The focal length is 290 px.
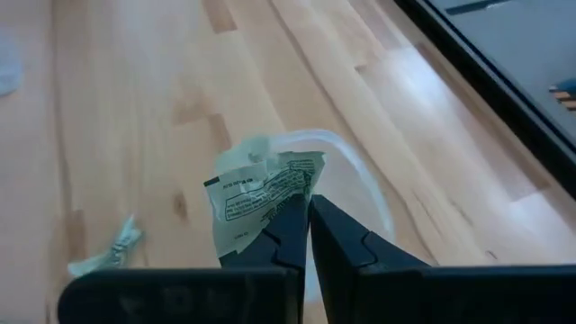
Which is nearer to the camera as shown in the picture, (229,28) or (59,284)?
(59,284)

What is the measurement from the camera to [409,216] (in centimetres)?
20.6

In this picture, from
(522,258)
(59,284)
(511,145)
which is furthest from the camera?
(511,145)

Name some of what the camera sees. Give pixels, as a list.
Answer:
- small clear cup (355, 157)

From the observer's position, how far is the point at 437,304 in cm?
3.7

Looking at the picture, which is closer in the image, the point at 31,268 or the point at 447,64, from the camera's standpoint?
the point at 31,268

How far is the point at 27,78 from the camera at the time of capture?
244 millimetres

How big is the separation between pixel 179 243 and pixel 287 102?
5.47 inches

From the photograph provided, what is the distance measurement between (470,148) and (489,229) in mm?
68

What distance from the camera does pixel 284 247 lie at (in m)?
0.067

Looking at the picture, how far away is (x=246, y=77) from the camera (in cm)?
26.0

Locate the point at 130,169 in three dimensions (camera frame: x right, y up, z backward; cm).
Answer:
(-11.1, -0.7, -21.0)

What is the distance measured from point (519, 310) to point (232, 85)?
0.804 feet

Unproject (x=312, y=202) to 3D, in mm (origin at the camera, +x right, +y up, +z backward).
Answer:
(9, -14, -100)

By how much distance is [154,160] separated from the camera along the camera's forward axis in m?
0.215

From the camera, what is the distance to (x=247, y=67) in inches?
10.47

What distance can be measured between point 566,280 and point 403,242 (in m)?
0.173

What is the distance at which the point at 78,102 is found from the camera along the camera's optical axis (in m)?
0.236
